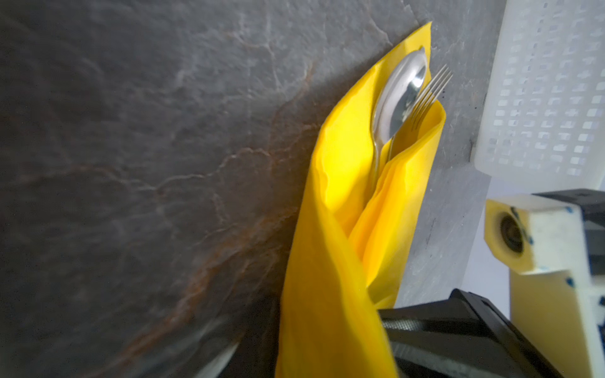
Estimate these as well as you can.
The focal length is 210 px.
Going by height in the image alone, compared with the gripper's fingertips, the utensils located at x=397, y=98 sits higher.
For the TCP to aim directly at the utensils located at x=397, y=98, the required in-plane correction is 4.6 cm to the right and 7.7 cm up.
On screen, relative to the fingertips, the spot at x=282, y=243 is higher.
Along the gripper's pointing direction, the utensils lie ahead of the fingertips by 4.9 cm.
